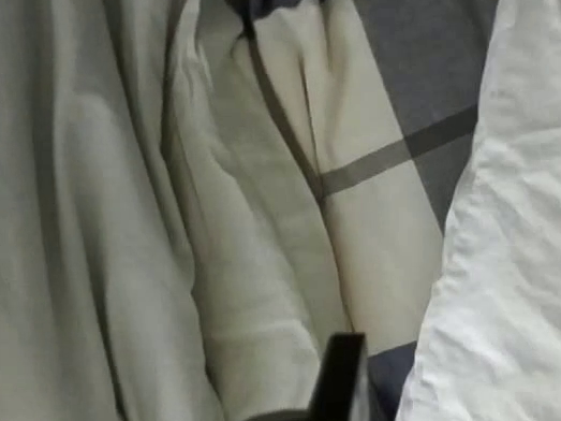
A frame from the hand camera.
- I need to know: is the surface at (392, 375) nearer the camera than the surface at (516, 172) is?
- no
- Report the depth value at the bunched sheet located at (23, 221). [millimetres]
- 333 millimeters
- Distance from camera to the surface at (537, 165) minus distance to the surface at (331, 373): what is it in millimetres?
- 113 millimeters
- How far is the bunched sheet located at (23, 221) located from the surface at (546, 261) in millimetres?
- 204 millimeters
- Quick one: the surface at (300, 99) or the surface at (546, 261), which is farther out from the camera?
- the surface at (300, 99)
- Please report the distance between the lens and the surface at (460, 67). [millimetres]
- 317 millimeters
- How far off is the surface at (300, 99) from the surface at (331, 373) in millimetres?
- 213 millimeters
